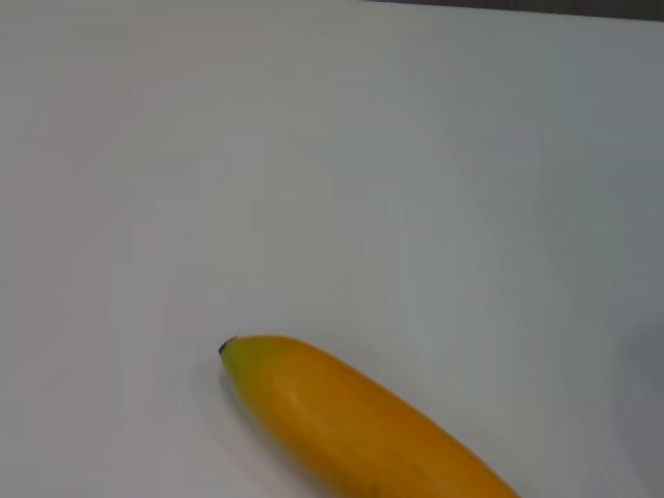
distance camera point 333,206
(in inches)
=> 12.7 inches
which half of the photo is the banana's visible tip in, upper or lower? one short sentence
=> The tip is in the lower half.
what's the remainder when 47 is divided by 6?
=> 5
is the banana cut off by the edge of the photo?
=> Yes, it runs out of the bottom of the frame.
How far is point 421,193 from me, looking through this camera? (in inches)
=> 13.2 inches
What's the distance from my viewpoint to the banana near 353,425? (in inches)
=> 8.0 inches
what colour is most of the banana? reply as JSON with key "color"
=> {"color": "yellow-orange"}
